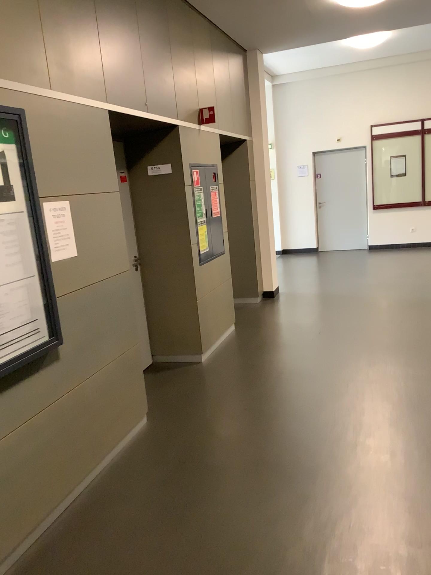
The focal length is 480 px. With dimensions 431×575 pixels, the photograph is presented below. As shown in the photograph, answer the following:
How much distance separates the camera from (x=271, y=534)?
7.11 feet

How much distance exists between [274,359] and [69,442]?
2170 mm

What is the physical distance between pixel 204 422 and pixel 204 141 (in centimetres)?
266

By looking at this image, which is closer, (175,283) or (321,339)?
(175,283)

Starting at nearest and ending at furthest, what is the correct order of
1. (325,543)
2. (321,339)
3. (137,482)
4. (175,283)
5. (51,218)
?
(325,543) → (51,218) → (137,482) → (175,283) → (321,339)

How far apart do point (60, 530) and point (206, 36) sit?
4.35 meters

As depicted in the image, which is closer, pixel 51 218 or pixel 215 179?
pixel 51 218

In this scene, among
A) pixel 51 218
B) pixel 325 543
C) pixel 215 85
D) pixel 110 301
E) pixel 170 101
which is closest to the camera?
pixel 325 543

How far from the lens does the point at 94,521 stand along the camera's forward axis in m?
2.36

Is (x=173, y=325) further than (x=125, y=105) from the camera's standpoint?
Yes

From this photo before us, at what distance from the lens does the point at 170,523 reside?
229cm

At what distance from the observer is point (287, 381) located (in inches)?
148

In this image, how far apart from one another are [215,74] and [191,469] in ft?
12.8

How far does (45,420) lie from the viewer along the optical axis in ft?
7.67

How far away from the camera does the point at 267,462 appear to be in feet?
8.87

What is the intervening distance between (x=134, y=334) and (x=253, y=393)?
104cm

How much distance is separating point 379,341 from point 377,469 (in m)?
2.06

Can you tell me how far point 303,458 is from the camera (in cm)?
272

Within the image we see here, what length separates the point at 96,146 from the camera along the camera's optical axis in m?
2.81

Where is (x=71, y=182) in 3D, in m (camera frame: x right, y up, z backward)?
(-0.77, 0.53, -2.57)

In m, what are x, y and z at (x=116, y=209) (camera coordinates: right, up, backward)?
(-0.62, 0.46, -3.05)

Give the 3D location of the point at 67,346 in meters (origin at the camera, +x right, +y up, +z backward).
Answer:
(-0.78, -0.34, -2.53)

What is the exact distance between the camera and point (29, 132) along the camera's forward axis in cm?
224
